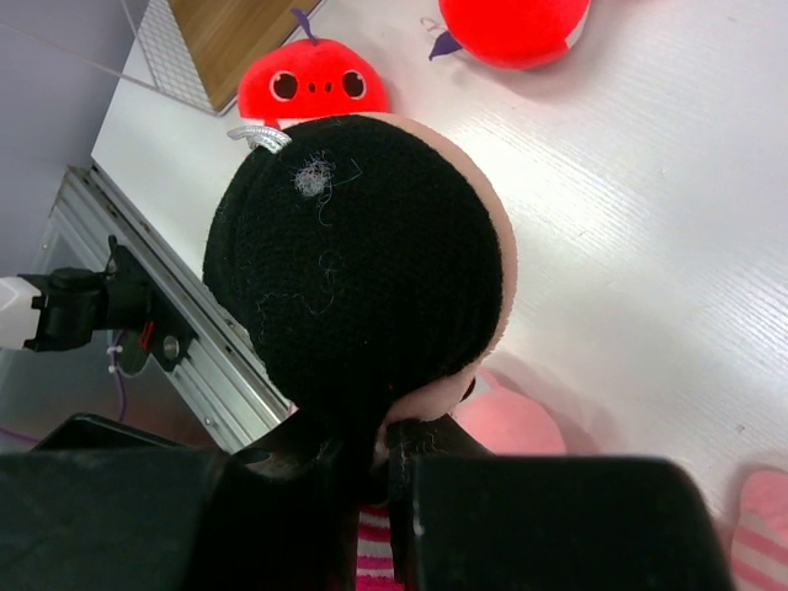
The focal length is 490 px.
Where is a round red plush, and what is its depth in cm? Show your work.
Pixel: (510, 33)
Opposite edges: (452, 34), (571, 34)
Size in pixels = 571 − 452 = 119 px
Real size ≈ 8.5 cm
Distance from the camera = focal length × real size ÷ size in pixels = 490 × 8.5 ÷ 119 = 35.0 cm
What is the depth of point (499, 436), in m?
0.321
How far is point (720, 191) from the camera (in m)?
0.321
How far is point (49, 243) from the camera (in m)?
0.773
